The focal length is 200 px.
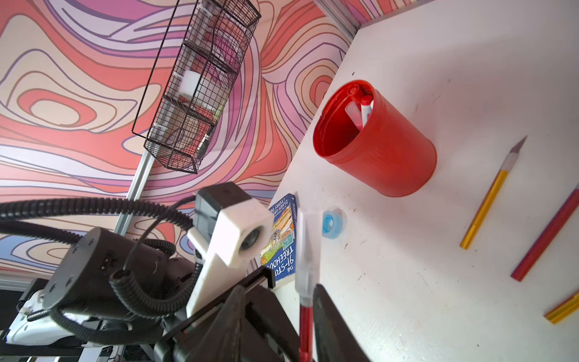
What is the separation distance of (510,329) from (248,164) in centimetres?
60.9

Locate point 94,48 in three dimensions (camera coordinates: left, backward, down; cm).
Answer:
(41.8, -45.8, -27.9)

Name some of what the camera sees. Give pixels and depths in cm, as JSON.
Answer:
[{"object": "red cup", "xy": [391, 163], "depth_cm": 26.4}]

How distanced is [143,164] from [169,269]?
448 millimetres

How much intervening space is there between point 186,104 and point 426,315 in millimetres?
586

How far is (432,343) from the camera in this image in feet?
0.779

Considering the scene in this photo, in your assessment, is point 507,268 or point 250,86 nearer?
point 507,268

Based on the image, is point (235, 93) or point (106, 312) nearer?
point (106, 312)

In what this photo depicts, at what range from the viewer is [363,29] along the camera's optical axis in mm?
576

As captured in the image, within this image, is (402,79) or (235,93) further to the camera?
(235,93)

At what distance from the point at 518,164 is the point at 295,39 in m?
0.575

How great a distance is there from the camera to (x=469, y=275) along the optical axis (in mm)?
231

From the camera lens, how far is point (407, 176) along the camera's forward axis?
11.20 inches

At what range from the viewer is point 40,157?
0.486 metres

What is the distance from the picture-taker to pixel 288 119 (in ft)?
2.201

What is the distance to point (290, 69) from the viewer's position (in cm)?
62.7

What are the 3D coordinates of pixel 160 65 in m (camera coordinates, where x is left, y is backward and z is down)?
(0.295, -0.504, -0.266)

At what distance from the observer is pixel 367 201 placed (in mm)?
374
